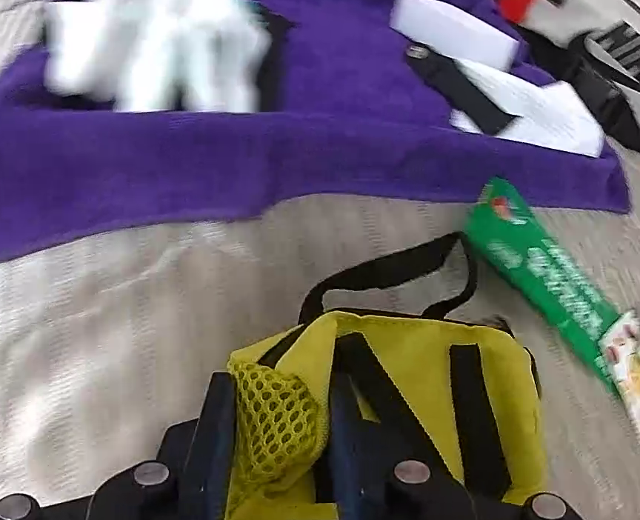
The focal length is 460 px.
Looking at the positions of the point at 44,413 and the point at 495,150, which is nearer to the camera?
the point at 44,413

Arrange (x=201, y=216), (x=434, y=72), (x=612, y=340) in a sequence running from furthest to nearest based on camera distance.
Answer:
(x=434, y=72) → (x=612, y=340) → (x=201, y=216)

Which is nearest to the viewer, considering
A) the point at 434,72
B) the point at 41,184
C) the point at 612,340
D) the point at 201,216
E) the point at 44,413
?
the point at 44,413

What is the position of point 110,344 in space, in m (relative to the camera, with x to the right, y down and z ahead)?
(-0.067, 0.027, 0.133)

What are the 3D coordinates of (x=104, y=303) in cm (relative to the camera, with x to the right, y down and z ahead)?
(-7.2, 1.4, 14.0)

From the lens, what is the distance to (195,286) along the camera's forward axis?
0.154 metres

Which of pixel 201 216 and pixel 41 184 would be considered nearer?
pixel 41 184

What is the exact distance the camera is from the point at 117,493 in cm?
6.7

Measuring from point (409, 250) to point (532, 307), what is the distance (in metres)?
0.069

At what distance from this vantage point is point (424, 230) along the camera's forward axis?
20.3cm

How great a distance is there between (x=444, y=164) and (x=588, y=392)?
12.7cm

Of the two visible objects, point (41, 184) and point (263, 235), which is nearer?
point (41, 184)

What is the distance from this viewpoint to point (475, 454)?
4.68 inches

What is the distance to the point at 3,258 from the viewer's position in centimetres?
13.5

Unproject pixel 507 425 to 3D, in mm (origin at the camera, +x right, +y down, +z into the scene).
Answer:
(57, 48, 121)

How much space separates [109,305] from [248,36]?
130 millimetres

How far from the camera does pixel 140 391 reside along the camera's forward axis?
128 mm

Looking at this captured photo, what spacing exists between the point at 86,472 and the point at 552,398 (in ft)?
0.593

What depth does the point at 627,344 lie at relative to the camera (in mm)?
204

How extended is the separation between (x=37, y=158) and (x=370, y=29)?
25.3cm

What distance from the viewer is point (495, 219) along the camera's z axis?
0.654ft

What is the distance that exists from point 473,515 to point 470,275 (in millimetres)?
141

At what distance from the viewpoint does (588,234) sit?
25.0 cm
